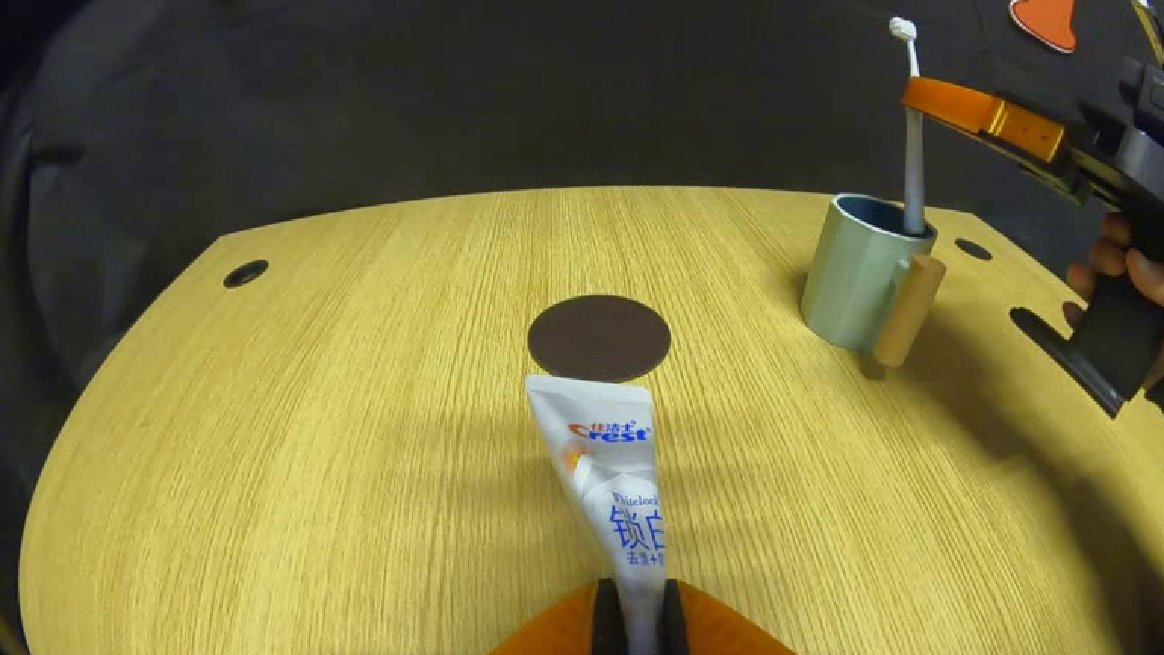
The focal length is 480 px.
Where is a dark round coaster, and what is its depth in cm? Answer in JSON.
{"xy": [601, 336], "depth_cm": 33.9}
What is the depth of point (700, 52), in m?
0.449
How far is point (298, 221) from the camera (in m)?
0.516
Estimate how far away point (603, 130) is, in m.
0.530
